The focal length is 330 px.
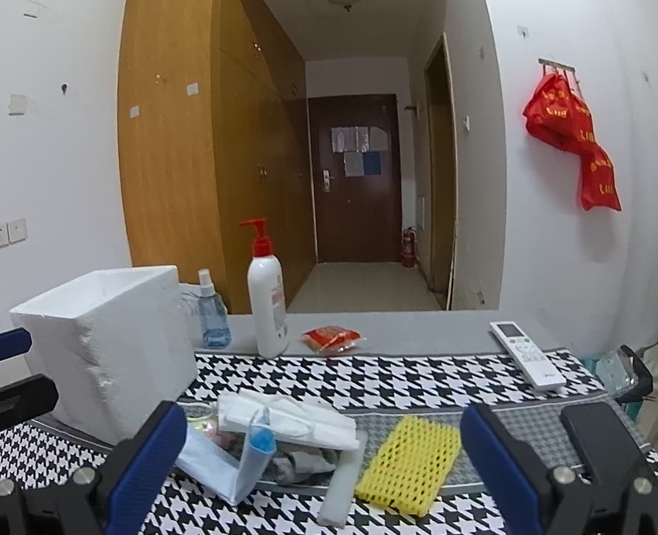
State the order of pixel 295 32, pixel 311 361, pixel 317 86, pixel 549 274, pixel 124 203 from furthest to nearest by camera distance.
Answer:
pixel 317 86 > pixel 295 32 > pixel 124 203 > pixel 549 274 > pixel 311 361

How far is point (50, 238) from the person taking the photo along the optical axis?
1033mm

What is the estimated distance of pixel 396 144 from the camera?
144.06 inches

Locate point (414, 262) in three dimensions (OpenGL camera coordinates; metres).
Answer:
(0.975, 0.074, -3.744)

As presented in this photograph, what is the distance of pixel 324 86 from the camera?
3588mm

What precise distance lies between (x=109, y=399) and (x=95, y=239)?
4.701ft

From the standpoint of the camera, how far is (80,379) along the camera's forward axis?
252 millimetres

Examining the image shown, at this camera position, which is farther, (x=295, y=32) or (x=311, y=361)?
(x=295, y=32)

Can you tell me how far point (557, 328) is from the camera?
1.296m

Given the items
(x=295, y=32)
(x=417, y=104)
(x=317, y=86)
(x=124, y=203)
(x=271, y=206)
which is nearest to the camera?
(x=124, y=203)

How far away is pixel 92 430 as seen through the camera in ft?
0.904

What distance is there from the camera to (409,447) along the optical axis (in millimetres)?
265

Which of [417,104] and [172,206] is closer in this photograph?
[172,206]

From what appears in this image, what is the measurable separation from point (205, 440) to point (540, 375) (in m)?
0.393

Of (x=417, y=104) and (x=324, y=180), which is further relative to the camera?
(x=324, y=180)

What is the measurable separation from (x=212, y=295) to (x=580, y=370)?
0.574 meters

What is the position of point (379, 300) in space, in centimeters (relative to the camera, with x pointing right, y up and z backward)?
(43.0, -27.4, -280.8)

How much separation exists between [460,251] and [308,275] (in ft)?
6.371

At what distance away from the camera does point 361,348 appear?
0.485 meters

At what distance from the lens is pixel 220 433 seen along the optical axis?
11.20 inches

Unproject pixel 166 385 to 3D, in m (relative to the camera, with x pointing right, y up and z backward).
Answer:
(-0.197, -0.138, -0.348)

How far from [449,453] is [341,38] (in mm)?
3688

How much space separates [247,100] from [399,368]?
190.0 cm
